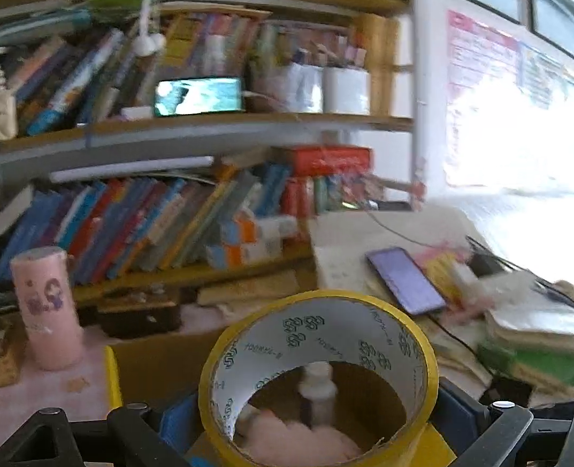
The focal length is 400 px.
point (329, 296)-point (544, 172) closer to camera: point (329, 296)
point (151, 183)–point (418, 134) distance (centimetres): 58.9
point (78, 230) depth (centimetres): 67.5
